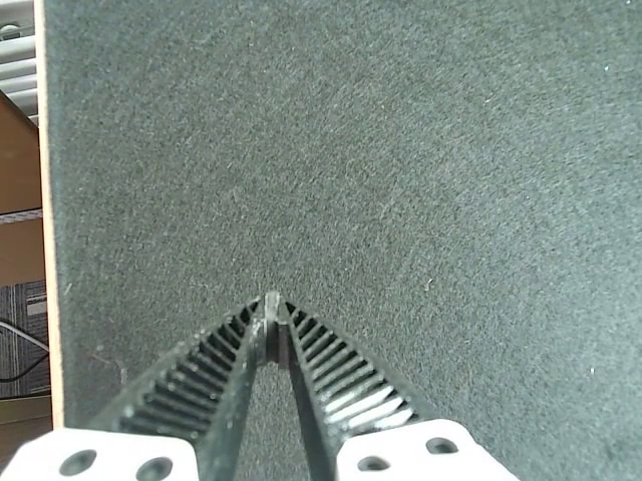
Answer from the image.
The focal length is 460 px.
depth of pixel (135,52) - 9.5 inches.
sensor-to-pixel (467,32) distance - 10.0 inches.
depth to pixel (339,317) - 8.5 inches.
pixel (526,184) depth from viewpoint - 9.2 inches.
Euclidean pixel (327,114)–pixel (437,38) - 3.0 inches.
